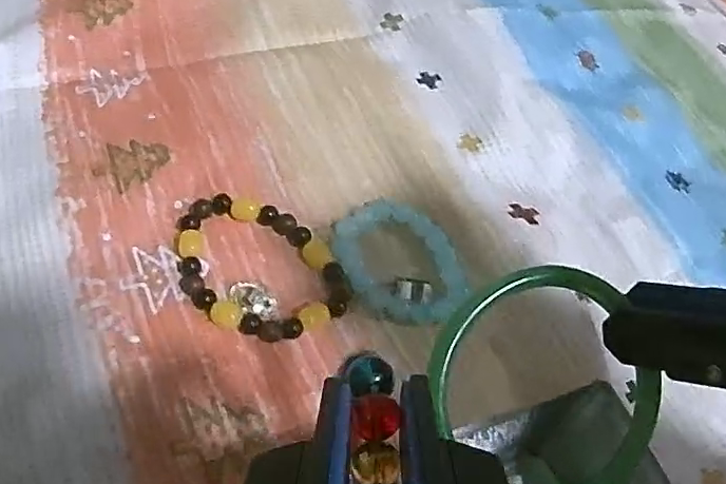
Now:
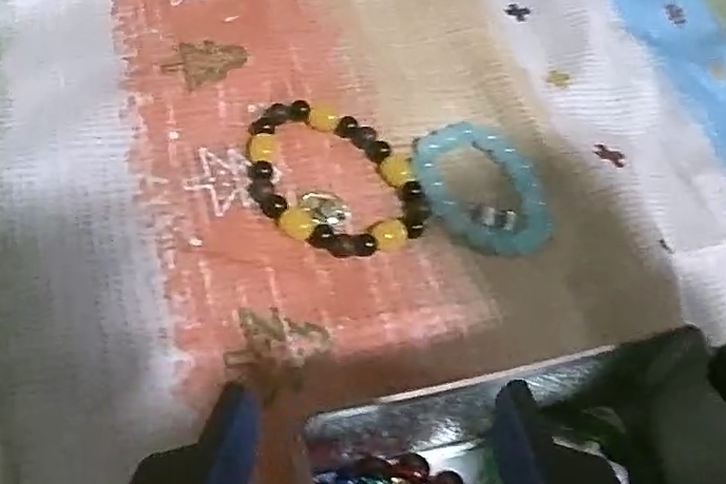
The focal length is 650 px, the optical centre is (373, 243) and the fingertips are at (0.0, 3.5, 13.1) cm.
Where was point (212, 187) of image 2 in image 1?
[146, 285]
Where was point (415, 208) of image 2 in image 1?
[337, 288]
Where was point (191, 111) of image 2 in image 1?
[122, 212]
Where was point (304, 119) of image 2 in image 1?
[227, 212]
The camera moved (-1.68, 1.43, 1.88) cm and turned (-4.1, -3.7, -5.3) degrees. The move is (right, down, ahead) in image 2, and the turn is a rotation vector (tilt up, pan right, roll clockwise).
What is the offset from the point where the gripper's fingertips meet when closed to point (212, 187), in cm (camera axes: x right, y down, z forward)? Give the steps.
In image 1: (146, 285)
Lens distortion: too large to triangulate
Estimated depth ~ 27.2 cm
Right of the camera ~ -6.9 cm
Down from the camera ~ -2.4 cm
From the fingertips = (right, down, depth) - fingertips = (-6.9, -2.4, 27.2) - (0.0, 3.5, 13.1) = (-6.9, -5.9, 14.1) cm
Would closing now pinch that exact spot? no
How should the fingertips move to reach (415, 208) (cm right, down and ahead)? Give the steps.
In image 1: (337, 288)
Lens distortion: small
Without the rotation = (337, 288) rotated by (4.1, 3.7, 5.3) degrees = (377, 240)
Shift in x = 377 - 415 = -38 px
Pixels from centre = 377 - 373 = 4 px
Depth = (focal length * move right - pixels from centre * move ahead) / shift = (650 * (-1.68) - 4 * 1.88) / (-38) = (-1092 - 7.52) / (-38) = -1099.52 / (-38) = 28.9 cm
Right of the camera = (x - centre x) * depth / focal length = (415 - 373) * 28.9 / 650 = 1.9 cm
Down from the camera = (y - centre y) * depth / focal length = (208 - 243) * 28.9 / 650 = -1.6 cm
From the fingertips = (right, down, depth) - fingertips = (1.9, -1.6, 28.9) - (0.0, 3.5, 13.1) = (1.9, -5.1, 15.8) cm
Would closing now pinch that exact spot? no
